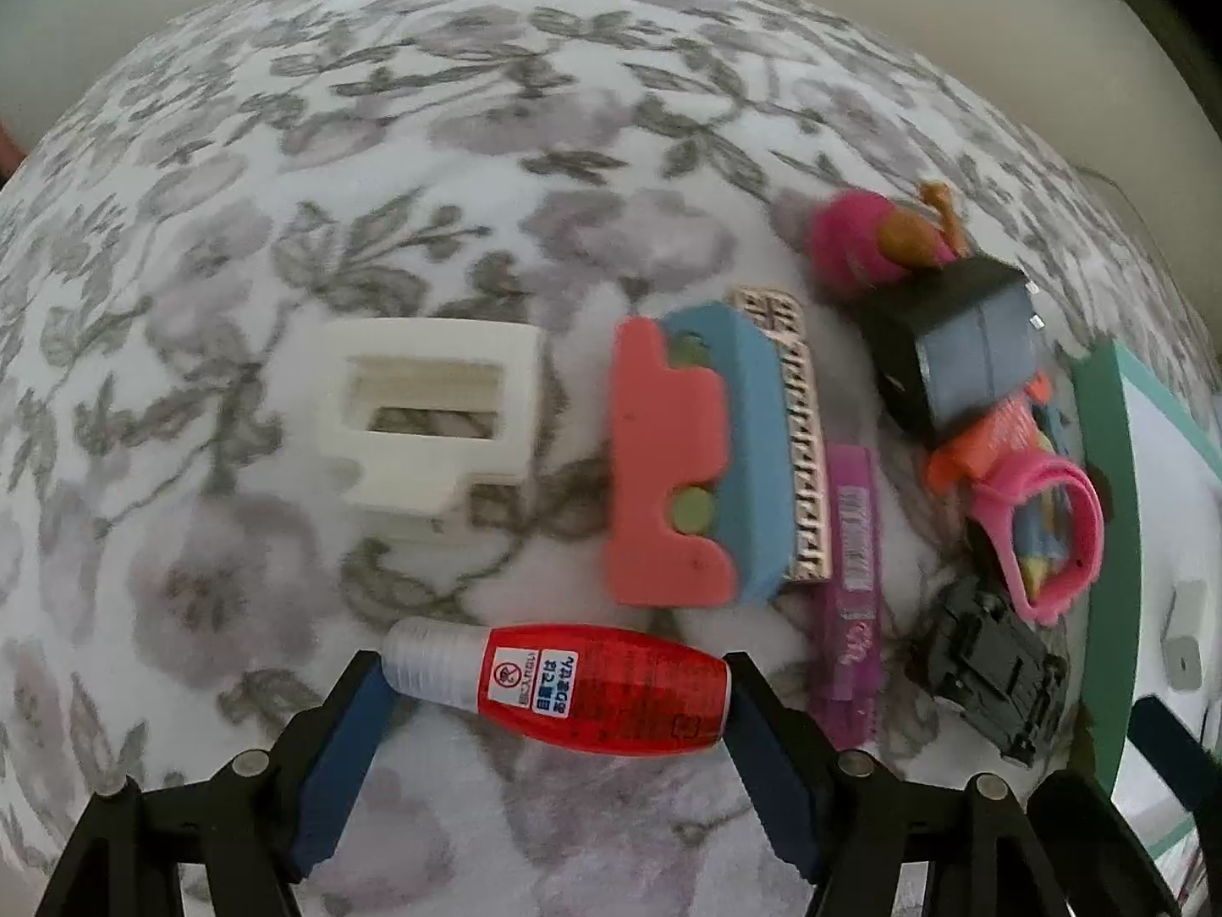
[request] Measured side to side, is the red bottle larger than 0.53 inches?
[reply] Yes
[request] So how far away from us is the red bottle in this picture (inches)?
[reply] I'd estimate 3.9 inches.
